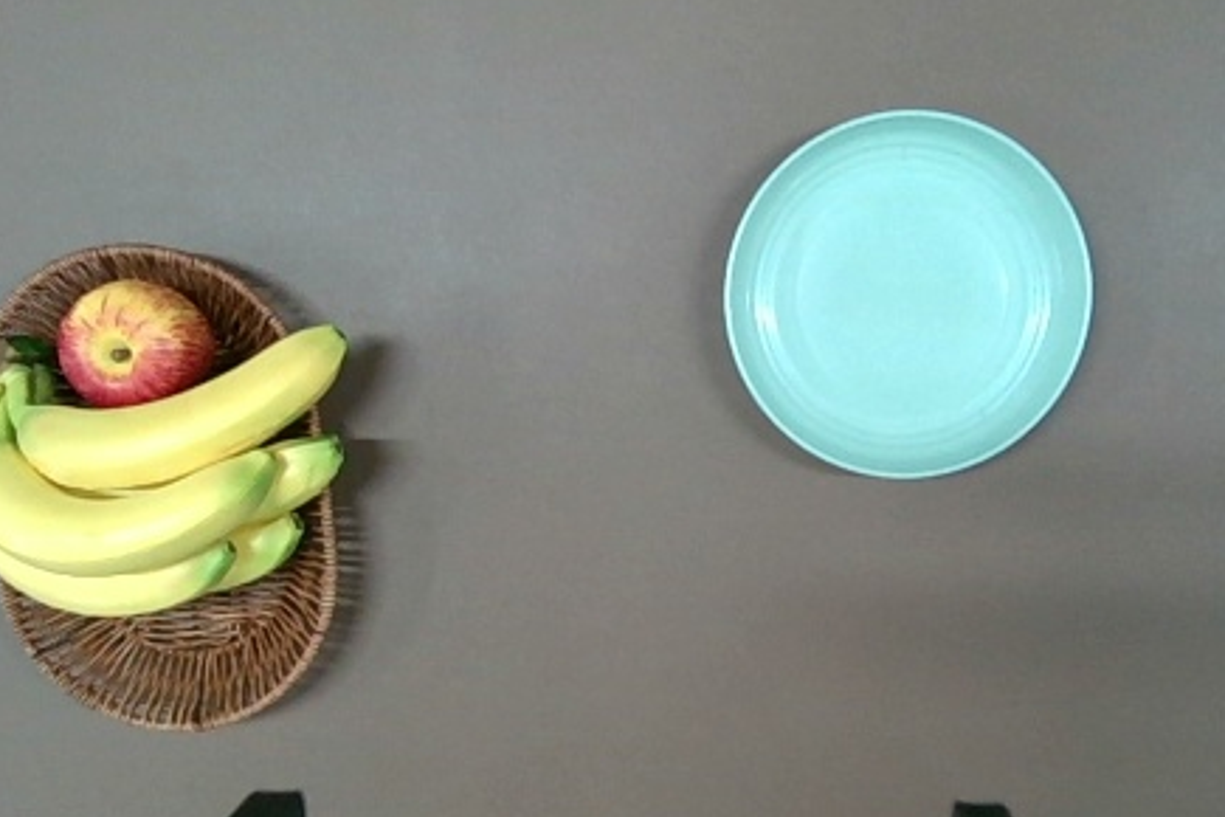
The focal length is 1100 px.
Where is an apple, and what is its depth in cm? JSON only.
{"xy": [136, 342], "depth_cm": 57.0}
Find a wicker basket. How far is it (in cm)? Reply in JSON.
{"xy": [187, 640], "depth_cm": 65.4}
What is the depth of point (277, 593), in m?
0.645
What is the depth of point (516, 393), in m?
0.635
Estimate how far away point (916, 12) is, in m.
0.600
